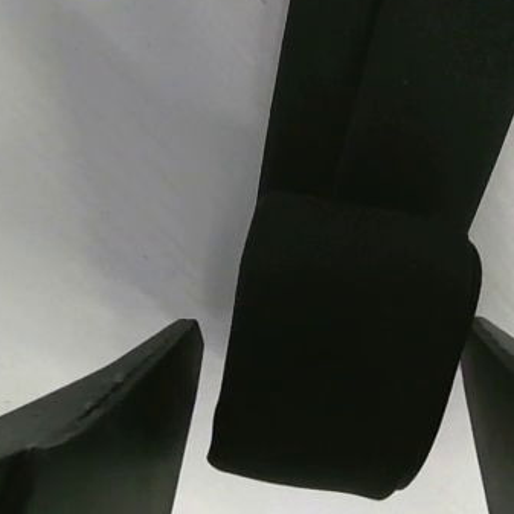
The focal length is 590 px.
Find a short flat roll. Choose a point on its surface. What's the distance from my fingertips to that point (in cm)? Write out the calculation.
Where the fingertips would meet: pixel (324, 331), depth ≈ 14.9 cm
Short flat roll: pixel (346, 350), depth ≈ 11.0 cm
Ahead = object depth - fingertip depth = 11.0 - 14.9 = -3.9 cm
Right of the fingertips ≈ 0.5 cm
Down from the fingertips ≈ -0.1 cm
Straight-line distance = √(ahead² + right² + down²) = √((-3.9)² + 0.5² + (-0.1)²) = 3.9 cm
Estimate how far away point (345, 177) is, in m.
0.12
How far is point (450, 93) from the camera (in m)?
0.11
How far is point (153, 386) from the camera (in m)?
0.11
